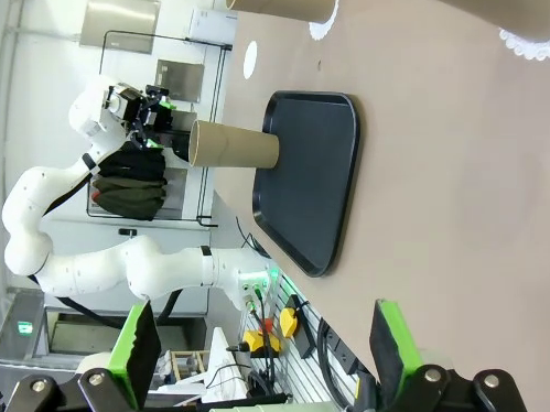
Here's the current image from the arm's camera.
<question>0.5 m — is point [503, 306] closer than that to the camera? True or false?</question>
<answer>true</answer>
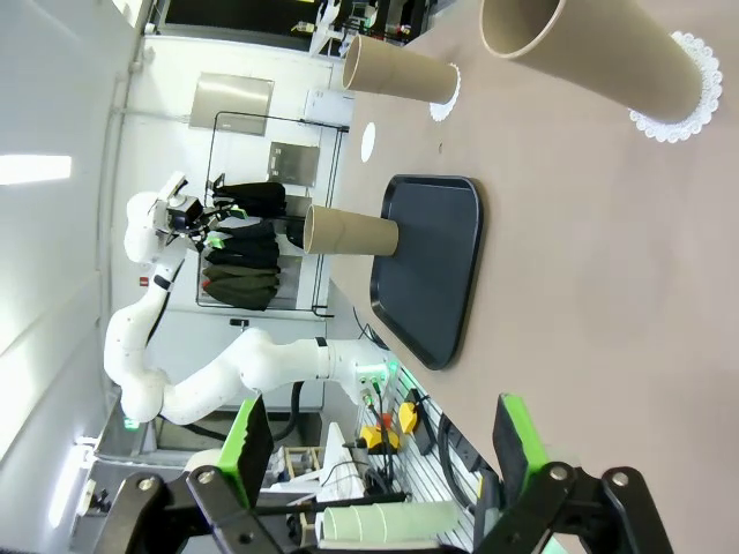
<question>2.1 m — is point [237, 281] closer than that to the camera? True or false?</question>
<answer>false</answer>
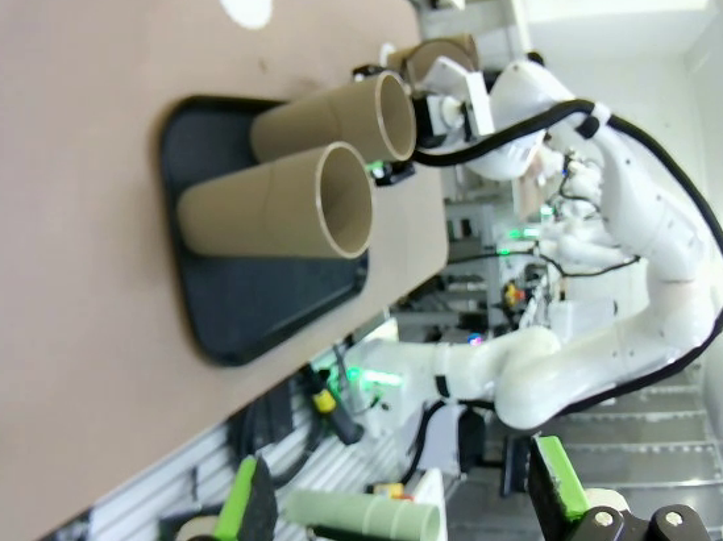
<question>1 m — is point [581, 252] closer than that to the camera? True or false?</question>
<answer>false</answer>
